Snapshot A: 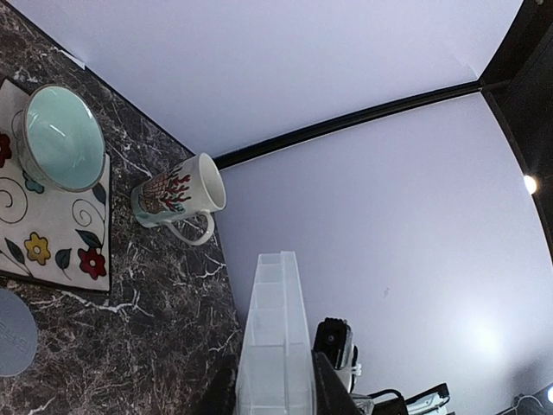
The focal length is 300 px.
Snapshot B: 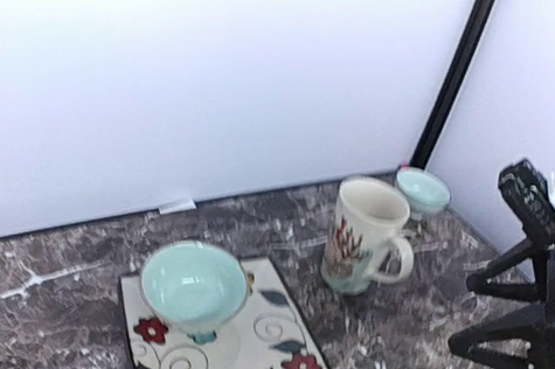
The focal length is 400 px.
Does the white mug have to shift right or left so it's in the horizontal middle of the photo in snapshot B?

Left

